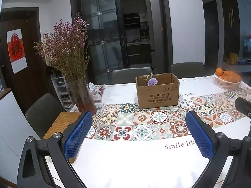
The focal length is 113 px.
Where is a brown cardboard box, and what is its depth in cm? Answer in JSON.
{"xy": [158, 94], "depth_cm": 59.9}
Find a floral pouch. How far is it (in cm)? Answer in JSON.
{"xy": [98, 89], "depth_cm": 81.2}
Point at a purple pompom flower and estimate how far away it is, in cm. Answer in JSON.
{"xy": [152, 81], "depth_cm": 63.8}
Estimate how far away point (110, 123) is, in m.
0.56
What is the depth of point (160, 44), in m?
1.85
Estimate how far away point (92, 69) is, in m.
1.95
